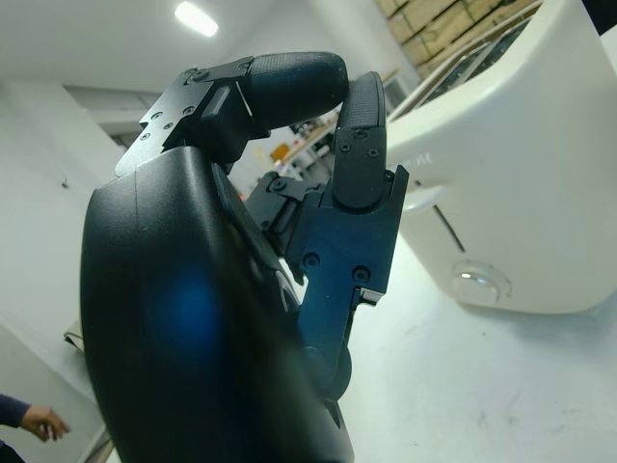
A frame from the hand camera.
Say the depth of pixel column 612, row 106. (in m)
0.19 m
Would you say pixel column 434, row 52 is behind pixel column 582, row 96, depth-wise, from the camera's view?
yep
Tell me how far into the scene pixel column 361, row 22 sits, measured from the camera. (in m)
2.98 m
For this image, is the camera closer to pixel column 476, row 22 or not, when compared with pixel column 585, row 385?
nope
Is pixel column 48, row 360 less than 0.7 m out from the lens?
nope
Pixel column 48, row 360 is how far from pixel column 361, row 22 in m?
3.80 m
